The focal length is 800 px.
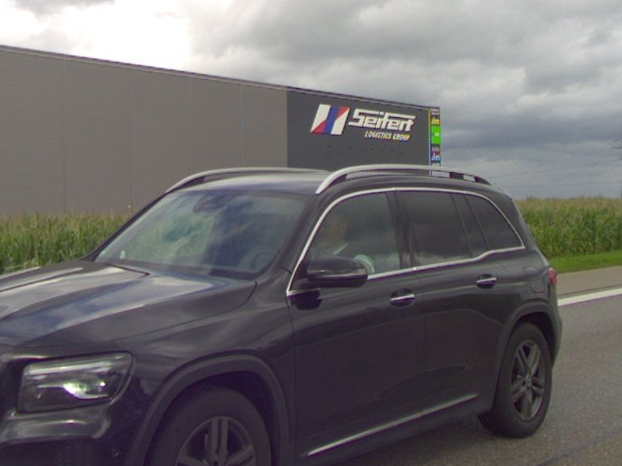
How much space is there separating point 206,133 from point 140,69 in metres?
9.98

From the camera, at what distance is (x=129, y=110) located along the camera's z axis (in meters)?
70.3

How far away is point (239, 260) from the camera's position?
570cm

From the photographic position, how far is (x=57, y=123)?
64.2m

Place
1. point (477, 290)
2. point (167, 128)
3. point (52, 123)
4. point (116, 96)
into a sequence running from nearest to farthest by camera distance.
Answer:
point (477, 290) → point (52, 123) → point (116, 96) → point (167, 128)

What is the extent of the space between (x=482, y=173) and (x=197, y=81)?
73.4 meters

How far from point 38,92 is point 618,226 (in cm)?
4533

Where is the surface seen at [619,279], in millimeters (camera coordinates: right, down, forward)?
(5468, 790, 16155)

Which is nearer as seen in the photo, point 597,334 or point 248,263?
point 248,263

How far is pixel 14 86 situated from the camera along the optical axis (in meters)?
60.8

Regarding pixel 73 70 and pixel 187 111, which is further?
pixel 187 111

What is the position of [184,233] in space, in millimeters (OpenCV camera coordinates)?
(-830, 7, 5181)

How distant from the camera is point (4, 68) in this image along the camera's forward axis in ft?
197

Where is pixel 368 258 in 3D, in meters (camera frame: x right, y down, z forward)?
(0.27, 0.12, 4.29)

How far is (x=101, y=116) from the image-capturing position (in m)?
67.6

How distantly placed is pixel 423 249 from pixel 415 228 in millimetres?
164

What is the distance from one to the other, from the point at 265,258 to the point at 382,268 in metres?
1.64

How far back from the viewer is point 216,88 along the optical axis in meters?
79.1

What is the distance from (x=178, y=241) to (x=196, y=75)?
74.1 m

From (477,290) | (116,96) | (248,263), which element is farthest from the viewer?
(116,96)

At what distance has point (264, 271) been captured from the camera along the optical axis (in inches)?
233

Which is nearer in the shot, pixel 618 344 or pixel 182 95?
pixel 618 344

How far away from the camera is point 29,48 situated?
6188cm
